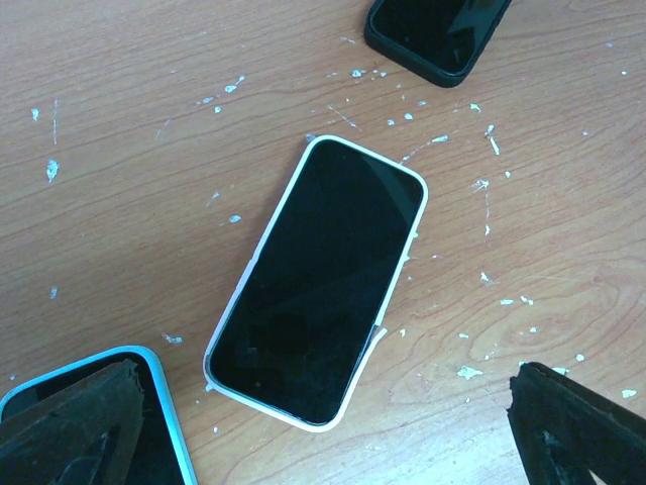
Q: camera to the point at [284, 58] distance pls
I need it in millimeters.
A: 253 millimeters
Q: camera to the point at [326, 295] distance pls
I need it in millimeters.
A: 208 millimeters
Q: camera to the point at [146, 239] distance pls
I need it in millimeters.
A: 219 millimeters
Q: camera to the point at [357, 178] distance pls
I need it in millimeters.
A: 224 millimeters
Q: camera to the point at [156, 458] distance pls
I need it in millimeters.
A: 188 millimeters
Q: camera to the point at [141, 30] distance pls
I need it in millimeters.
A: 250 millimeters
